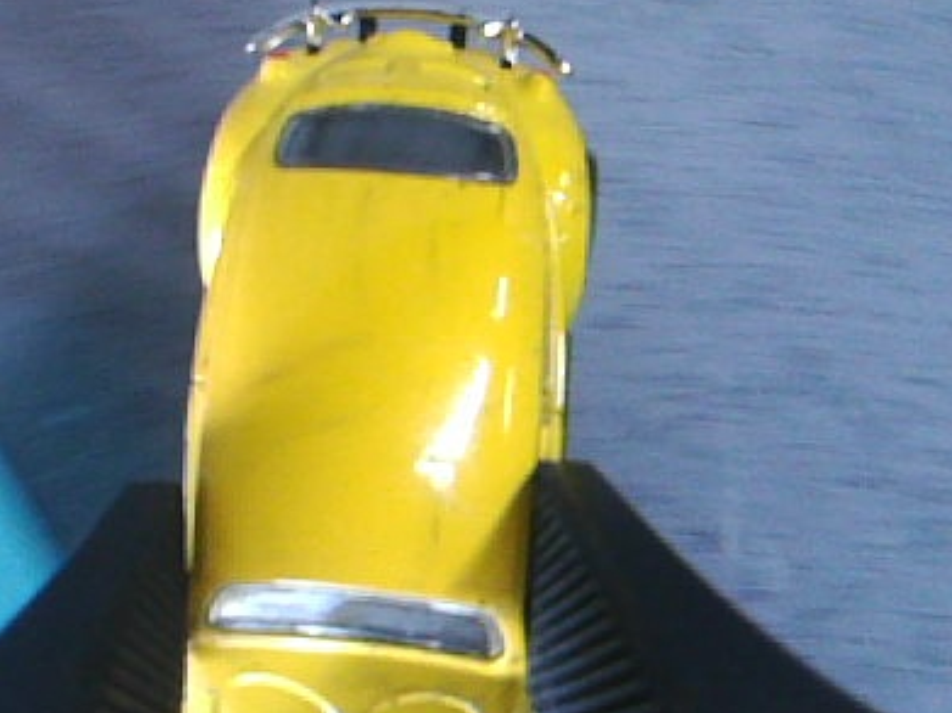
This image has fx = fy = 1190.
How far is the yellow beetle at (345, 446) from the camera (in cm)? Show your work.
Actual size ≈ 3.7 cm
Edge pixels: (189, 439), (559, 457)
Size in pixels = sqrt((559 - 189)^2 + (457 - 439)^2) = 370 px
Depth = focal length * actual size / size in pixels = 1190 * 3.7 / 370 = 11.9 cm
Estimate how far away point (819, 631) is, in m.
0.283
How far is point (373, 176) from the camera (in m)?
0.121
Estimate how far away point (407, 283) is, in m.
0.116
